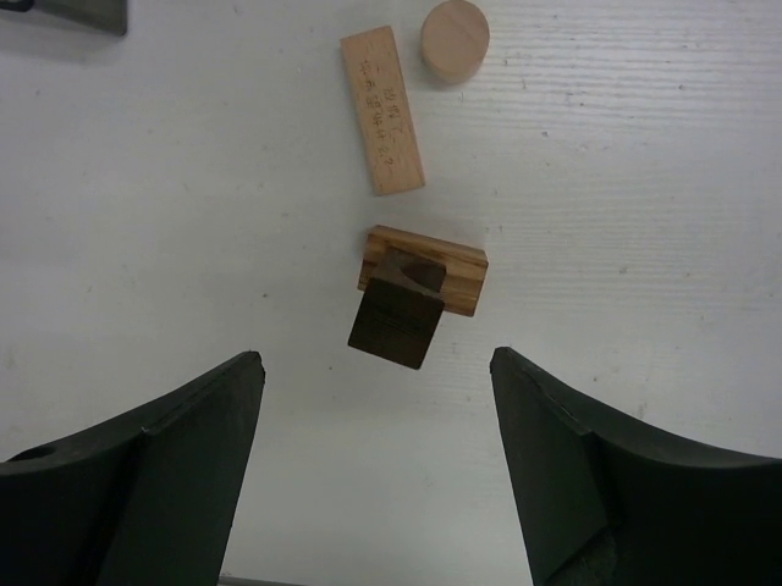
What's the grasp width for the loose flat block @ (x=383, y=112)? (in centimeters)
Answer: 2.5 cm
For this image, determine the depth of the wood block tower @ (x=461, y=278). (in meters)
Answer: 0.233 m
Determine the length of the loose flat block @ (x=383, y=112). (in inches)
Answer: 2.9 in
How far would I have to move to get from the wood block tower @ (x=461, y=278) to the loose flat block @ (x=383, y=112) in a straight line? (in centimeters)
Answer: 8.8 cm
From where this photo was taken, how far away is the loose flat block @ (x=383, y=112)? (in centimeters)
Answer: 23.0 cm
